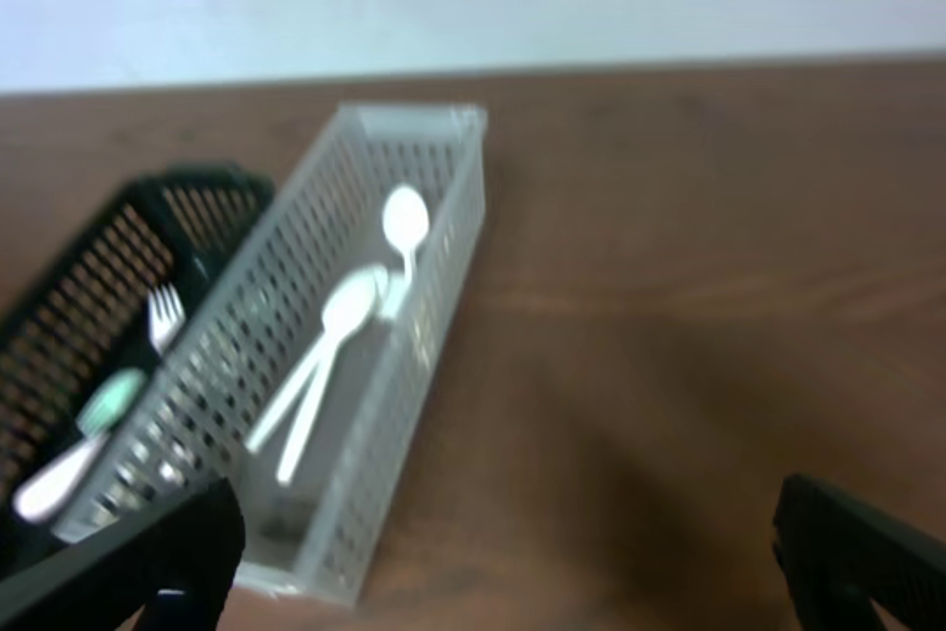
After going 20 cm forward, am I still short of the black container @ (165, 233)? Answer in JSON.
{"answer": true}
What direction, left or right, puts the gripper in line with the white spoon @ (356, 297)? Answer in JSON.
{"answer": "left"}
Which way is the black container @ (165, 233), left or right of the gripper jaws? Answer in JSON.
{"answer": "left"}
